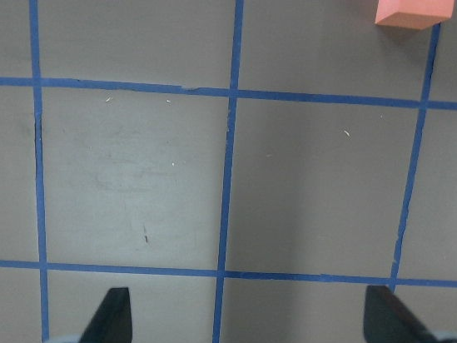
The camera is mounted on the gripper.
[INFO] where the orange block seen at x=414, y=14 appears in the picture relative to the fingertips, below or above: Above
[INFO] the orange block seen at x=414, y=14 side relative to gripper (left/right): Right
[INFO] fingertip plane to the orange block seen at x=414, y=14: 0.295 meters
